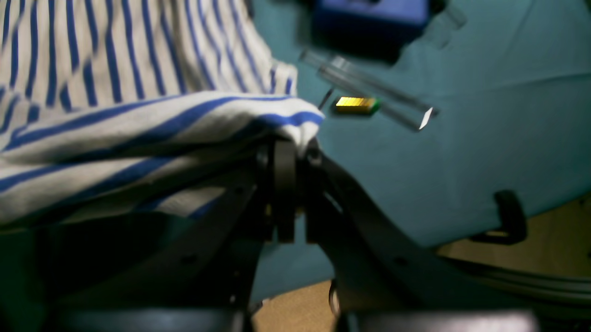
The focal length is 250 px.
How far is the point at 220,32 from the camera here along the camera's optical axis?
0.770 ft

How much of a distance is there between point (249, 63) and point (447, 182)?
26.1 centimetres

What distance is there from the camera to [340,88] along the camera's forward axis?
0.281m

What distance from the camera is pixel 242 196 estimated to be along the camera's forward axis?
3.21 inches

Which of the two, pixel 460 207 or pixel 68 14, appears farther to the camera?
pixel 460 207

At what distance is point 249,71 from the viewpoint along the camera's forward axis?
22.0 cm

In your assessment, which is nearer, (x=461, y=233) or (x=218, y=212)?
(x=218, y=212)

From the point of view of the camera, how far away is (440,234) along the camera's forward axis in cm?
28.9

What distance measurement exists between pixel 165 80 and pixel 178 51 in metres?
0.030

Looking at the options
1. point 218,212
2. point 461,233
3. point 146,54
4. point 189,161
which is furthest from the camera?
point 461,233

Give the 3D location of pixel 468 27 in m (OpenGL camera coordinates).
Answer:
(0.246, 0.198, -0.358)

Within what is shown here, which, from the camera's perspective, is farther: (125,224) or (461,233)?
(461,233)

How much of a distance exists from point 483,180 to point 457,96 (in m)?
0.114

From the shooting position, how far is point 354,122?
279 millimetres

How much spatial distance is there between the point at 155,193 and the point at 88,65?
17.0 cm

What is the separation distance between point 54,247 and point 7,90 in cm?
13.3

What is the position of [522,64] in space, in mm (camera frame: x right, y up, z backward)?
(341, 153, -376)

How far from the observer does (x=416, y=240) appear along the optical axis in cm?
27.9

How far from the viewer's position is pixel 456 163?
0.312 metres

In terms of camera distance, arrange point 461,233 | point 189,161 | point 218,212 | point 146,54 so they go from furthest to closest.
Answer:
point 461,233, point 146,54, point 189,161, point 218,212

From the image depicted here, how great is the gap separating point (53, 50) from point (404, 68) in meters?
0.355

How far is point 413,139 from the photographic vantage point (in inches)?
11.77

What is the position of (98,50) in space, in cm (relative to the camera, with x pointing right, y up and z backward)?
(-17.4, 10.2, -22.1)
